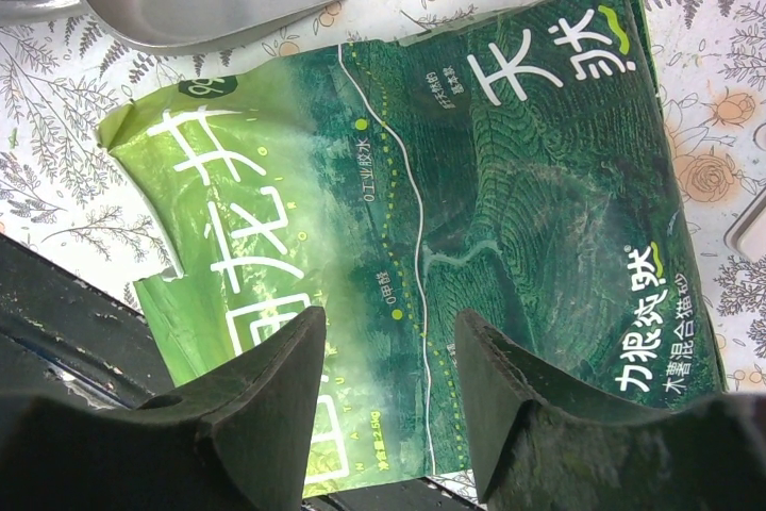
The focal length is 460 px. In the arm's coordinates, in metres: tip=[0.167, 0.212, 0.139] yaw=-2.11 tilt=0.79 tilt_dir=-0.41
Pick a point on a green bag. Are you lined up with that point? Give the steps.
Green bag: pixel (398, 183)
Spot straight below the gripper: (406, 292)
Error right in the picture ≈ -0.002 m
Error up in the picture ≈ 0.046 m
Picture right, in the arm's axes = (cos(yaw), sin(yaw)) = (cos(-2.11), sin(-2.11)) = (-0.513, -0.858)
Picture up, in the arm's axes = (-sin(yaw), cos(yaw)) = (0.858, -0.513)
Move = error right × picture right + error up × picture up = -0.002 × (-0.513, -0.858) + 0.046 × (0.858, -0.513) = (0.040, -0.022) m
New position = tip + move = (0.167, 0.212) + (0.040, -0.022) = (0.207, 0.190) m
Distance to move = √(0.040² + (-0.022)²) = 0.046 m
Lined up (within 0.02 m)? 0.046 ≥ 0.02, so no
